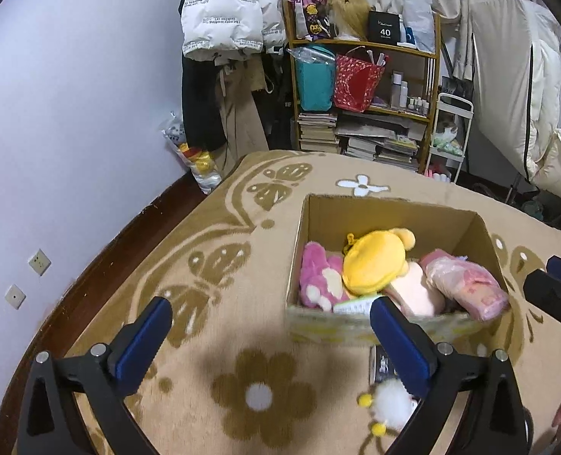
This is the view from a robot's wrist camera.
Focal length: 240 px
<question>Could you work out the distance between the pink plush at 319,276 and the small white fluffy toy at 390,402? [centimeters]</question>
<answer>16.4</answer>
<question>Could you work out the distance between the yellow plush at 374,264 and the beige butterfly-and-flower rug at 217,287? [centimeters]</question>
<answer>21.6</answer>
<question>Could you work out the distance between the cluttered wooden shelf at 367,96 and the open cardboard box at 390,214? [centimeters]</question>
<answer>86.2</answer>
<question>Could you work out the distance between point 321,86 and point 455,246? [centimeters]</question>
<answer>92.1</answer>
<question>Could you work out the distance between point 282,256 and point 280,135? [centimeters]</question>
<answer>98.8</answer>
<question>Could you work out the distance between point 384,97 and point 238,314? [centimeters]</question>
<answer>120.9</answer>
